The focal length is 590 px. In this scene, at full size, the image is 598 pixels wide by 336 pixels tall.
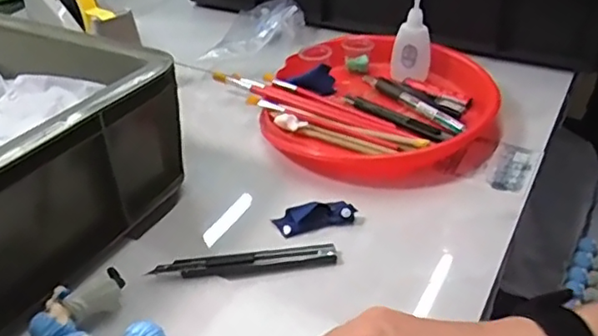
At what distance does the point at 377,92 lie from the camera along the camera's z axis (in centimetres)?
64.8

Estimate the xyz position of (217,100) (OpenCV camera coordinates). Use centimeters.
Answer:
(-9.0, -7.6, 67.6)

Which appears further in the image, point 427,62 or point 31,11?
point 31,11

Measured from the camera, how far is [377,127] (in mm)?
594

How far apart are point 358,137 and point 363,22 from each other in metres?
0.251

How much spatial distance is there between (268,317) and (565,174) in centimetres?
56.4

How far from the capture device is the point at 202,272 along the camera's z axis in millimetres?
449

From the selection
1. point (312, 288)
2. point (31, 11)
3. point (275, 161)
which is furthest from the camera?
point (31, 11)

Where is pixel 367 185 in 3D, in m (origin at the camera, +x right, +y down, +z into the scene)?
(0.064, 0.016, 0.545)

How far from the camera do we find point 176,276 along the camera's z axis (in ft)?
1.461

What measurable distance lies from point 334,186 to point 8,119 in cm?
28.8

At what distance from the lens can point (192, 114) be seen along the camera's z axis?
2.132 feet

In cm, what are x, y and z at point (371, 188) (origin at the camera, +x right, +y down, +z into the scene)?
(6.6, 1.9, 53.1)

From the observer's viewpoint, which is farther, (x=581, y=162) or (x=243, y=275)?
(x=581, y=162)

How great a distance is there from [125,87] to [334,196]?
0.634 feet

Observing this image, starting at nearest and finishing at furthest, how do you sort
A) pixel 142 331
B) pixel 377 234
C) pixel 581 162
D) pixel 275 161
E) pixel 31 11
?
1. pixel 142 331
2. pixel 377 234
3. pixel 275 161
4. pixel 31 11
5. pixel 581 162

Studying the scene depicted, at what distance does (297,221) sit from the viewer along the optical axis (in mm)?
488

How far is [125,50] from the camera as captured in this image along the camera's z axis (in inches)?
19.54

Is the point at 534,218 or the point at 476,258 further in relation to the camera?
the point at 534,218

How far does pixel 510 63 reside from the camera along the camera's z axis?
0.702 meters

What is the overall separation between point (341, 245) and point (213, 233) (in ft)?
0.387

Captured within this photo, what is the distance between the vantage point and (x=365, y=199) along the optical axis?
515mm

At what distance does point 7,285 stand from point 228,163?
21.8 cm
